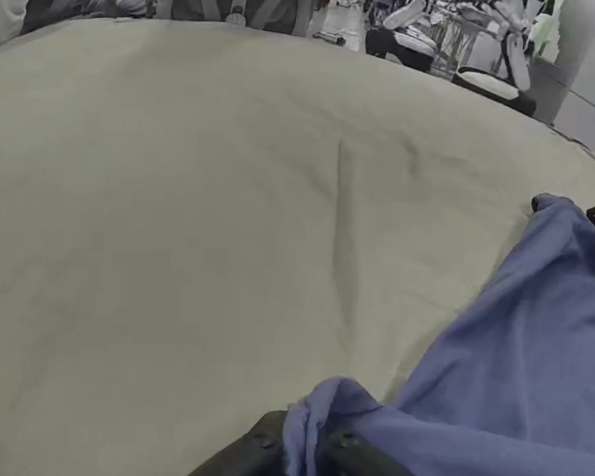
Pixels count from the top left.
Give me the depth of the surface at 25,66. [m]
About 0.437 m.

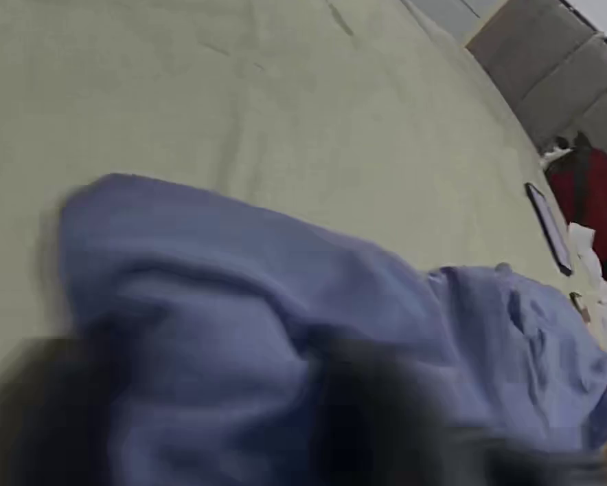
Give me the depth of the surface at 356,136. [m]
About 0.274 m.

